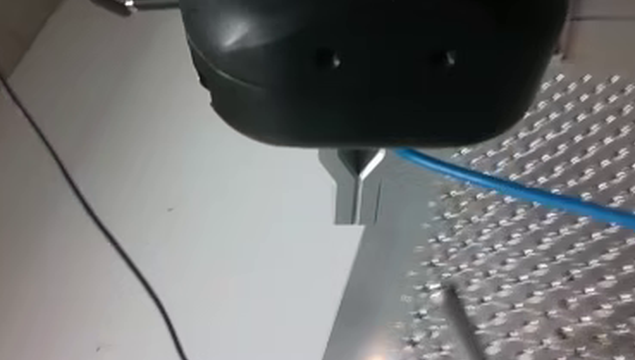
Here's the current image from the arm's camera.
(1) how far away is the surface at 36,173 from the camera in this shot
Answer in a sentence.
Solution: Relative to the camera, the surface at 36,173 sits at a depth of 67.5in.
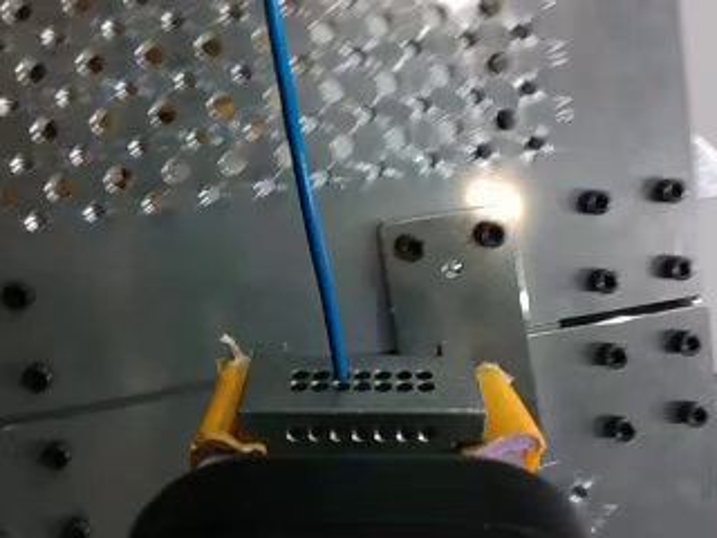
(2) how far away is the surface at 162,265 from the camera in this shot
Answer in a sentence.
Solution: Relative to the camera, the surface at 162,265 sits at a depth of 9.5in.
